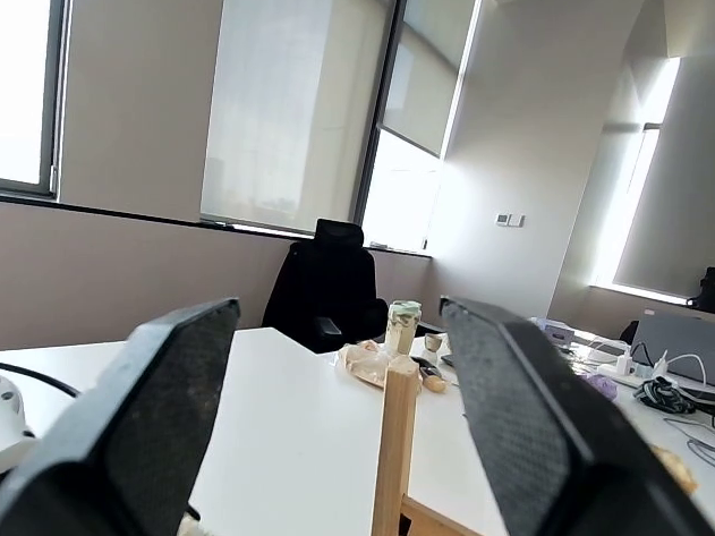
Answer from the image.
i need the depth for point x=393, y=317 About 84.8 cm
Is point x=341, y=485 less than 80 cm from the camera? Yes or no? Yes
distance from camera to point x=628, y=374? About 102.1 cm
